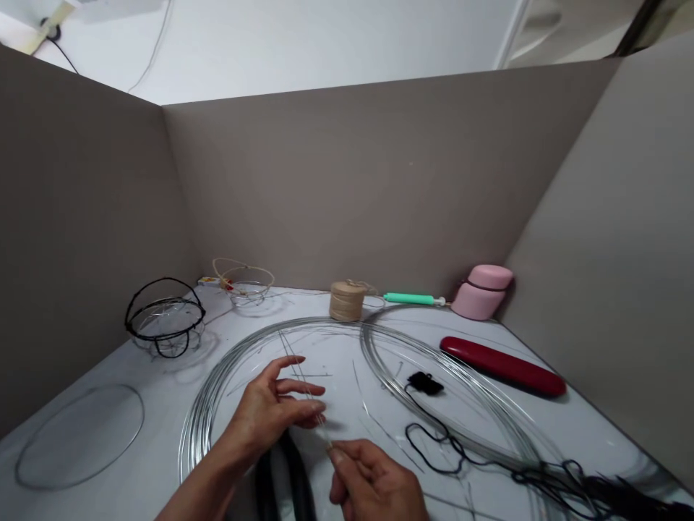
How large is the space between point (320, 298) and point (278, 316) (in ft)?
0.48

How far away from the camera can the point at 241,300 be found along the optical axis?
58.3 centimetres

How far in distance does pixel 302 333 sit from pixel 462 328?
0.36 meters

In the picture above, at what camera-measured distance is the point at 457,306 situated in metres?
0.68

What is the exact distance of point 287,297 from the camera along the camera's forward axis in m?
0.64

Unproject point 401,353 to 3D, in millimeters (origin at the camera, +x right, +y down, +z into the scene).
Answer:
(95, 237, 499)

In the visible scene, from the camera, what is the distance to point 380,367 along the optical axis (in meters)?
0.45

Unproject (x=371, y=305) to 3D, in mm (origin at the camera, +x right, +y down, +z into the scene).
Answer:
(53, 154, 648)

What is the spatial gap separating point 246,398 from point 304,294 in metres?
0.42

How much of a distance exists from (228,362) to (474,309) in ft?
1.91

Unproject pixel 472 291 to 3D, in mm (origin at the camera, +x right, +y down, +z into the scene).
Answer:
(274, 95, 651)

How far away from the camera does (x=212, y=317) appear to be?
0.50 m

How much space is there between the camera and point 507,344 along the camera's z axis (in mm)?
600

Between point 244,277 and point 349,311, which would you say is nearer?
point 349,311

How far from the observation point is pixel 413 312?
66.2 cm

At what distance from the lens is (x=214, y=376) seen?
352mm

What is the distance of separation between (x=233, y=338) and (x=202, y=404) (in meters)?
0.16

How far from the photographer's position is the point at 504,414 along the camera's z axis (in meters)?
0.42

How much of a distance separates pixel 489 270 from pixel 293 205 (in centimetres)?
68.7
